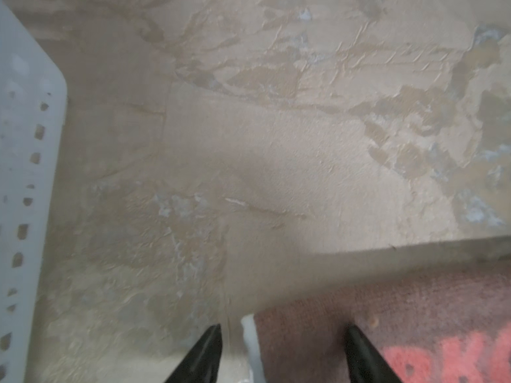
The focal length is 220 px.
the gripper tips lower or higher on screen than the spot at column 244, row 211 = lower
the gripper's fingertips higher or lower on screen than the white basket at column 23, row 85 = lower
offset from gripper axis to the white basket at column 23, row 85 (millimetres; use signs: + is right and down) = -106, -83
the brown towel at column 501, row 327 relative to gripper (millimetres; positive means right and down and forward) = 98, 8, 0
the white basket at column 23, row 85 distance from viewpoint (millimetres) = 91
